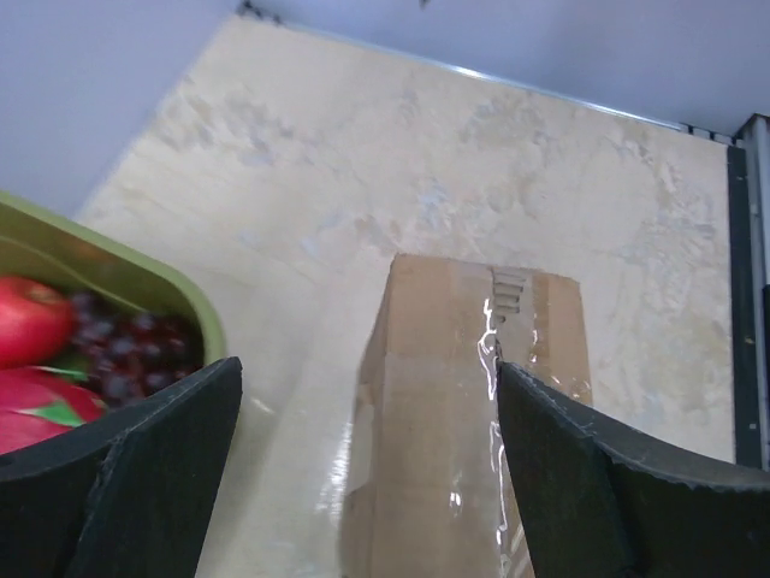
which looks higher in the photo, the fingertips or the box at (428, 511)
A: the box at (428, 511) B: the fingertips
B
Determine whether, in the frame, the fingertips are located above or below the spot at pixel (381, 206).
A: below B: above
A
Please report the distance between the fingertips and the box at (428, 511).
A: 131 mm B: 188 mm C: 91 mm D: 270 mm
C
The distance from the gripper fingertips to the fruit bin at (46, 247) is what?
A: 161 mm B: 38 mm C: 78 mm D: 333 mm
D
